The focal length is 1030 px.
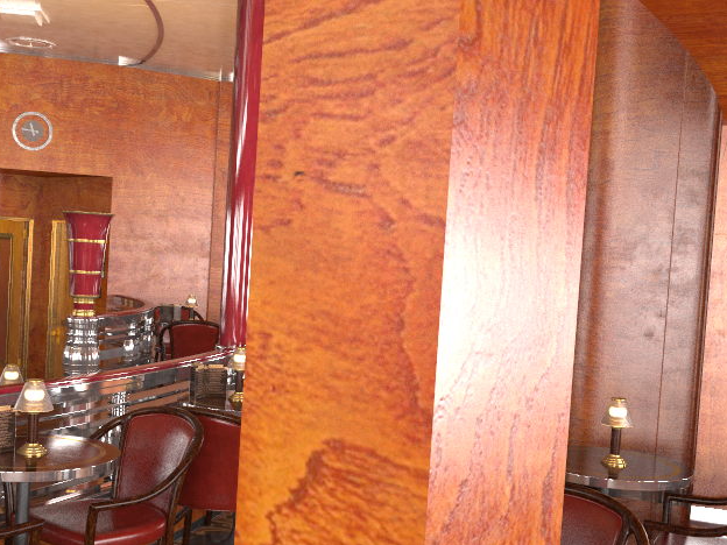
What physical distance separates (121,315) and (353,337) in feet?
23.4

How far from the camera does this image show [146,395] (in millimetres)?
4778

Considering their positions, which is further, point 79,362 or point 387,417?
point 79,362

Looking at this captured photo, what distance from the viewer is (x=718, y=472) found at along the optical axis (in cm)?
413

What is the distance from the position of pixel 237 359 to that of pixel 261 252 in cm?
376

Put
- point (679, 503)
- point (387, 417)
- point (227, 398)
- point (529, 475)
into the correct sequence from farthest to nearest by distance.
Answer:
1. point (227, 398)
2. point (679, 503)
3. point (529, 475)
4. point (387, 417)

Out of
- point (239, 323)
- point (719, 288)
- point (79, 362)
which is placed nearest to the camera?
point (719, 288)

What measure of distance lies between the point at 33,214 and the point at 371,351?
10735mm

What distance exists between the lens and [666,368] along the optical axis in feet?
14.8

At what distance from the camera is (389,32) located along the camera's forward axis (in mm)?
1100

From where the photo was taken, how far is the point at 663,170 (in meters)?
4.52

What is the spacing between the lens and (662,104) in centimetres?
452

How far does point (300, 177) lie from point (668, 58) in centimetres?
371

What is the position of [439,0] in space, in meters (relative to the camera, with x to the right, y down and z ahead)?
(0.08, -0.28, 1.06)

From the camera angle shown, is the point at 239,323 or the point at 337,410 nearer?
the point at 337,410

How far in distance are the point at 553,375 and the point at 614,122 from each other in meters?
3.49

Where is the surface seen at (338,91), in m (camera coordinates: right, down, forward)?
(-0.03, -0.20, 1.14)

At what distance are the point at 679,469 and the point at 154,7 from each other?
5521 mm

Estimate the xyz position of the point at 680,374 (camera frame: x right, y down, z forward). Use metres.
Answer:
(1.37, 0.44, 4.49)

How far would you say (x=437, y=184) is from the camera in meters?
1.06

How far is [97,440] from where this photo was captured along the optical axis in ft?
12.3

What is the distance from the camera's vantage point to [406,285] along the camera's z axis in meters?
1.08

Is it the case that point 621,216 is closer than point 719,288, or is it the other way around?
point 719,288
